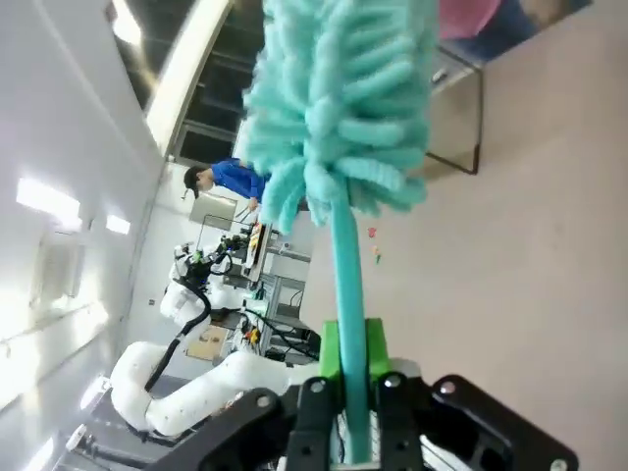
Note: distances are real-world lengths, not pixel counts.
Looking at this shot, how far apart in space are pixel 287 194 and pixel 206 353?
3.381m

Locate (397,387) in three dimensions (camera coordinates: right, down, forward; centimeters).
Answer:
(2.8, 4.4, 10.2)

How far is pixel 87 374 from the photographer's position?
12.597ft

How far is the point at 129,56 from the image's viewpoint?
477.1cm

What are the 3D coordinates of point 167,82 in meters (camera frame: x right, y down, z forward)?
(-2.231, -2.594, 5.033)

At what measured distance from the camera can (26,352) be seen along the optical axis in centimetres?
209.5

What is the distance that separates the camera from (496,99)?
1.576 ft

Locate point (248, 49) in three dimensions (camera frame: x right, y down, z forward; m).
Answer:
(-0.976, -3.300, 5.377)

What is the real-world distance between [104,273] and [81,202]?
1.381 metres

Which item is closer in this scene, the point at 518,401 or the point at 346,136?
the point at 346,136

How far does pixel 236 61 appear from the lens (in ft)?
17.681

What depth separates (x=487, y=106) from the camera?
1.641 feet

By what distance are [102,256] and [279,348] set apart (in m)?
2.660

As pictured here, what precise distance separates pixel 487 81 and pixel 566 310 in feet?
1.315

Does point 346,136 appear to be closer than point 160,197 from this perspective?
Yes

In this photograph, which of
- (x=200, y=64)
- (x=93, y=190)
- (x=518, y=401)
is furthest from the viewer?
(x=200, y=64)

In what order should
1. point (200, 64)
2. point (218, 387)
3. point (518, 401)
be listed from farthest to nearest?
point (200, 64) > point (218, 387) > point (518, 401)

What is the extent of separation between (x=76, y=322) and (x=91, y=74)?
2485 mm

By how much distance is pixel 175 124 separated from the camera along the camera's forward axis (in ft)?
16.922

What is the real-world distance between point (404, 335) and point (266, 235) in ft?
6.142

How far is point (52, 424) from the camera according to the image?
2.670m

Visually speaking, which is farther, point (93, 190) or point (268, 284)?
point (93, 190)

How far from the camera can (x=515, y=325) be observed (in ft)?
1.225
